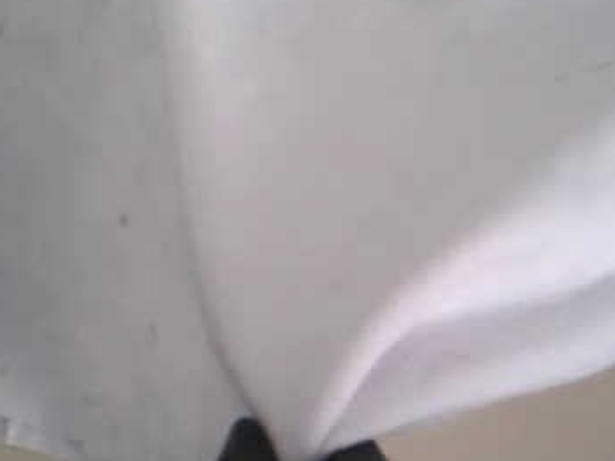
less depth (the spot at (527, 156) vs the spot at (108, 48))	the spot at (527, 156)
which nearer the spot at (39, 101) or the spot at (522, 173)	the spot at (522, 173)
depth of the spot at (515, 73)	29.6 cm
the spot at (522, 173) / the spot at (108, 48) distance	19.5 cm
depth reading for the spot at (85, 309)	36.6 cm
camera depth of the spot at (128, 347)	35.4 cm
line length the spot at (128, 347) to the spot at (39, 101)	12.4 cm
